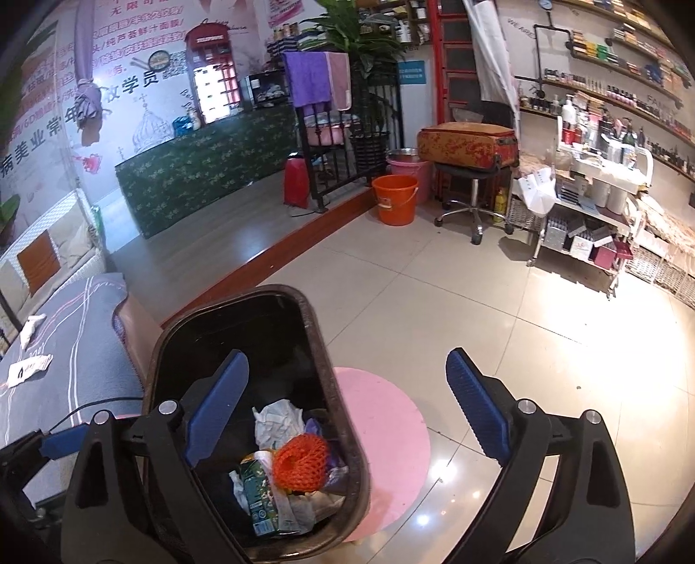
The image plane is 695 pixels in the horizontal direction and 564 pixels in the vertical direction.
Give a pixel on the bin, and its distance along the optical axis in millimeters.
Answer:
(278, 291), 312 millimeters

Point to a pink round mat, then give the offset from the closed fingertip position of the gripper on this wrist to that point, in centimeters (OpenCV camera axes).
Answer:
(382, 434), offset (5.7, 22.2, 27.3)

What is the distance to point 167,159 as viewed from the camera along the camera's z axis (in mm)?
1693

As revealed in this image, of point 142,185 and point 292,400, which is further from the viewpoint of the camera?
point 142,185

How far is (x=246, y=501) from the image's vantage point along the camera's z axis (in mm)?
245

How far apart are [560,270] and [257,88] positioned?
9.720 ft

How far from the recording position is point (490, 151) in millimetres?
1004

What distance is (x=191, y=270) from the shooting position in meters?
1.27

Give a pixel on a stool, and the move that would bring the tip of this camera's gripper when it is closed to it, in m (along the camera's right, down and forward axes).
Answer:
[475,193], offset (0.741, -0.559, 1.256)

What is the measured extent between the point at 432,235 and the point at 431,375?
0.89m

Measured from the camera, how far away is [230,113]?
2.19 metres

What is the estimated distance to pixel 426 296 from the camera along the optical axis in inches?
43.27

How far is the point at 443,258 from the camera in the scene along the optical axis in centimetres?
129.0

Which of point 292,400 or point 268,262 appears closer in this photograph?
point 292,400

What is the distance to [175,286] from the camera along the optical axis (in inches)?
46.24

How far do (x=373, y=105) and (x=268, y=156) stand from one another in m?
1.20

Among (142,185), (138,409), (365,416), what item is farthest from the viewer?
(142,185)

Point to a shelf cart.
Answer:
[587,217]

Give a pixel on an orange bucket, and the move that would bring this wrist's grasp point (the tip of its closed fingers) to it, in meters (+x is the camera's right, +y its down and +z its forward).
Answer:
(395,200), offset (0.269, -0.512, 1.354)

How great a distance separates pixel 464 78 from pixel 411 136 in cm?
72.5

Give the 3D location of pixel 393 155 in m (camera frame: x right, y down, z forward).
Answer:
(0.318, -0.901, 1.743)

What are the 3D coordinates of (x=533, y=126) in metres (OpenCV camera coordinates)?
(1.171, -0.989, 1.183)
